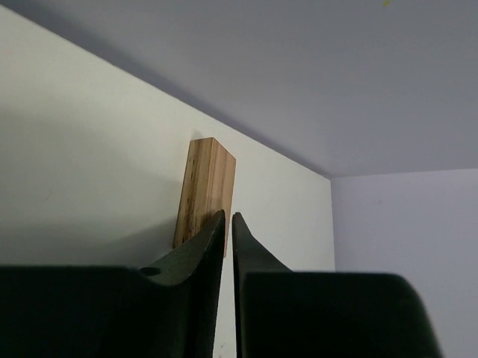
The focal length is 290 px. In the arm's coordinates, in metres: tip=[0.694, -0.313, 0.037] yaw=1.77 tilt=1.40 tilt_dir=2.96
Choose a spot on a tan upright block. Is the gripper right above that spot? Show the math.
Tan upright block: pixel (206, 190)
Spot straight below the gripper: (193, 217)
Gap right in the image ≈ -0.013 m (measured in the arm's xy plane; from this camera angle, the point appears right of the landing spot)
Gap up in the image ≈ 0.011 m
Image right, in the arm's axes = (cos(yaw), sin(yaw)) = (cos(1.77), sin(1.77)) = (-0.198, 0.980)
Image up, in the arm's axes = (-sin(yaw), cos(yaw)) = (-0.980, -0.198)
Move = gap right × image right + gap up × image up = -0.013 × (-0.198, 0.980) + 0.011 × (-0.980, -0.198) = (-0.008, -0.015) m
New position = tip + move = (0.694, -0.313) + (-0.008, -0.015) = (0.686, -0.328) m
Distance to move = √((-0.008)² + (-0.015)²) = 0.017 m
Lined up (within 0.02 m)? 0.017 < 0.02, so yes
